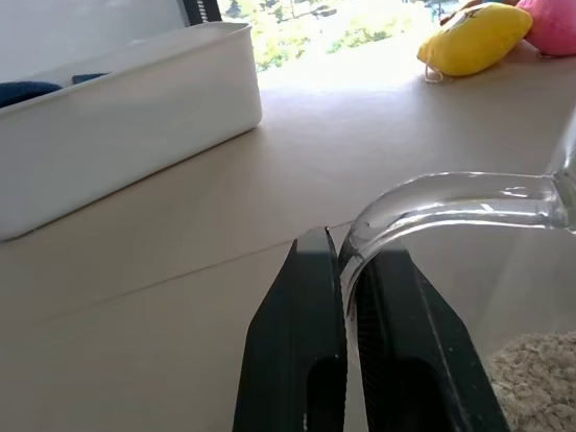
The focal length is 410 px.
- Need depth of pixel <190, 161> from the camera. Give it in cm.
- Pixel <190, 161> sits about 35.6 cm away.
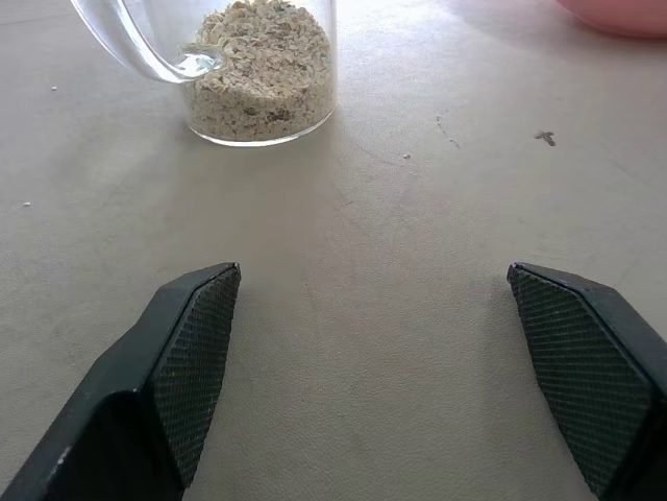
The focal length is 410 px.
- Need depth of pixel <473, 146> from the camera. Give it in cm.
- Pixel <473, 146> sits about 15.1 cm away.
